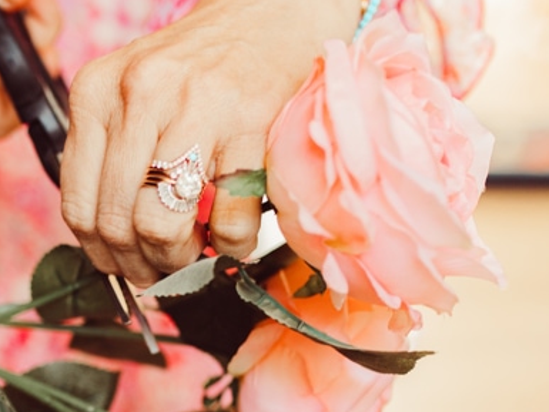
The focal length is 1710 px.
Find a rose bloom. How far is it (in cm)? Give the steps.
Position in the image: (382, 174)
Opposite edges: (354, 43), (414, 305)
Apparent size = sqrt((414 - 354)^2 + (305 - 43)^2) = 269 px
Real size: about 7.7 cm
Distance from the camera = focal length * real size / apparent size = 1710 * 7.7 / 269 = 48.9 cm
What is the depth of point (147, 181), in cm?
52.6
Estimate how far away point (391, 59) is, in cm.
49.6
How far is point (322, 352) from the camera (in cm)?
54.1
